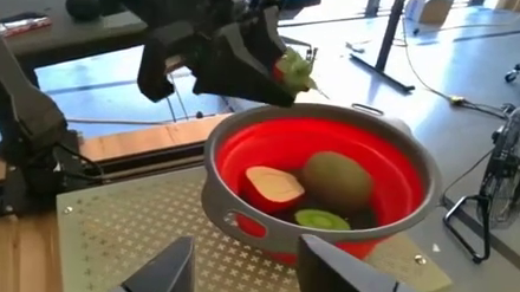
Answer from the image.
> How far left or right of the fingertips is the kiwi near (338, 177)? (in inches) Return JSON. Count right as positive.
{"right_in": 4.2}
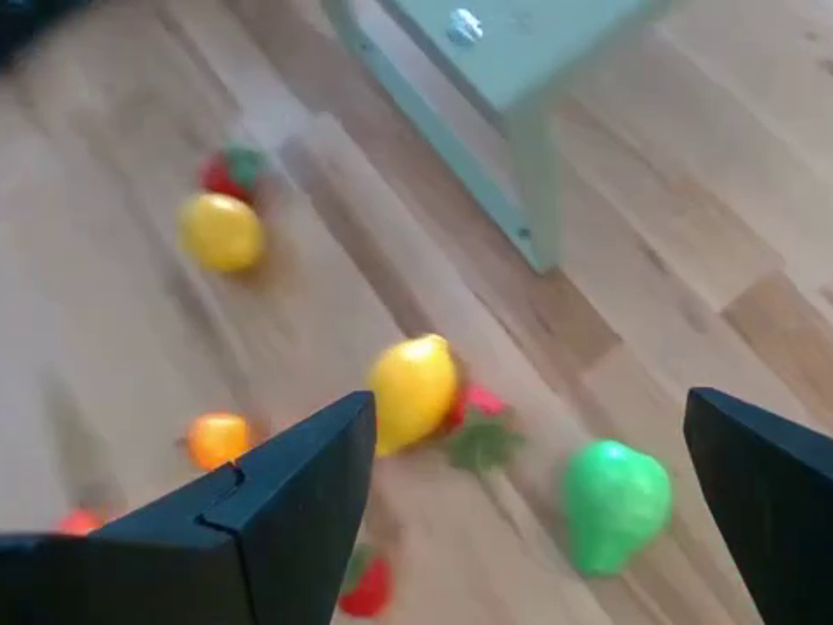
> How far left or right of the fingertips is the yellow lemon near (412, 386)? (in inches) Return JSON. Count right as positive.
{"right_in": -1.8}
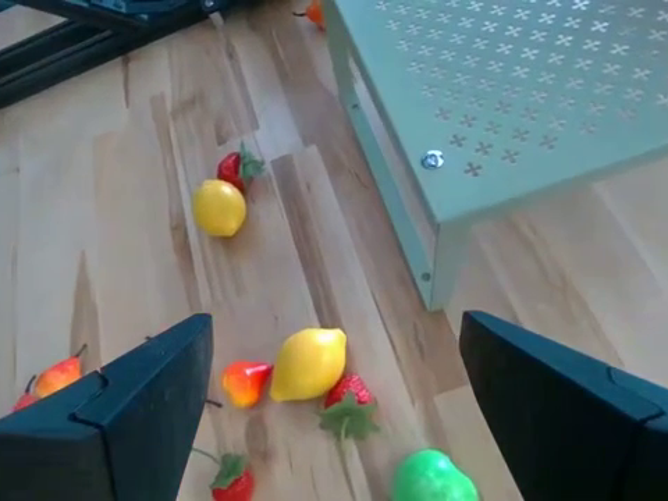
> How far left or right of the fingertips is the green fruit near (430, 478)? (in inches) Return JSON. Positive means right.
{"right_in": 2.5}
